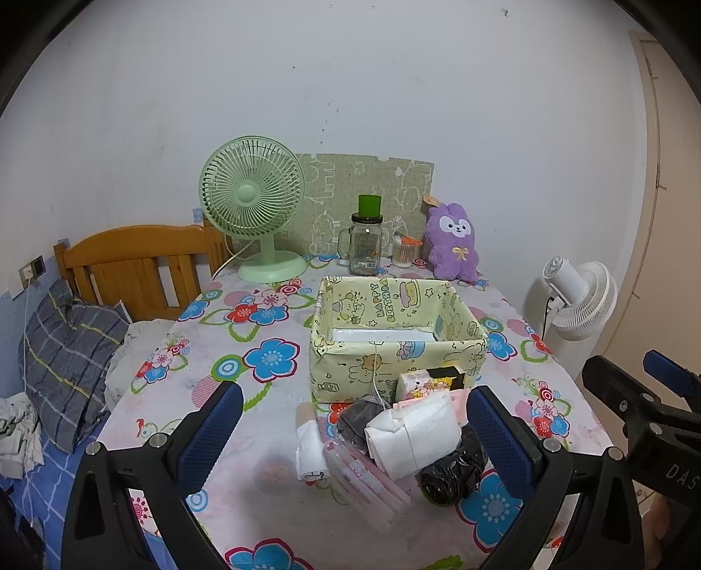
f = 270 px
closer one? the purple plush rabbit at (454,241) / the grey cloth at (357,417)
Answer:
The grey cloth.
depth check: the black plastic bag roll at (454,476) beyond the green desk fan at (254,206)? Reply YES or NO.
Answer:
NO.
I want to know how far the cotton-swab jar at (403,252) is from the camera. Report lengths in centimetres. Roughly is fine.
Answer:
68cm.
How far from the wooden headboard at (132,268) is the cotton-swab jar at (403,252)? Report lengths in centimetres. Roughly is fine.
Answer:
90cm.
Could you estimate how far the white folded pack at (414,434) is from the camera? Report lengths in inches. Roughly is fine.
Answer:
9in.
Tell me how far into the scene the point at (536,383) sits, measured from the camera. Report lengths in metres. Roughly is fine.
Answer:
0.34m.
